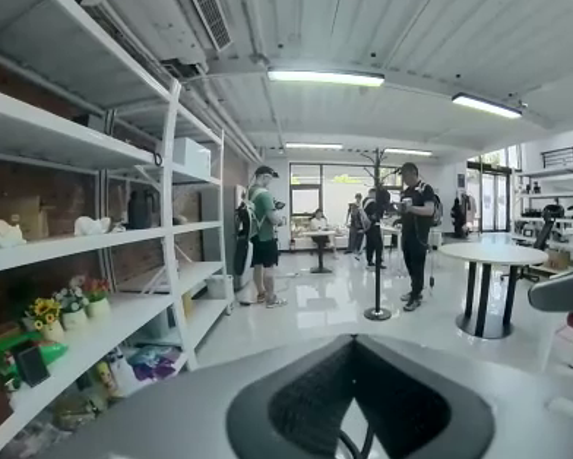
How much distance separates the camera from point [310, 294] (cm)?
286.8 centimetres
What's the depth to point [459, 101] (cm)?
191.5 centimetres
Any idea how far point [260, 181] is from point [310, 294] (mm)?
1556 millimetres
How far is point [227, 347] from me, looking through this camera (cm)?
176.9 centimetres
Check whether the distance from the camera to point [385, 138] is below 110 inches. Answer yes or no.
no
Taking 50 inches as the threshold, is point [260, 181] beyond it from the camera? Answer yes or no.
yes
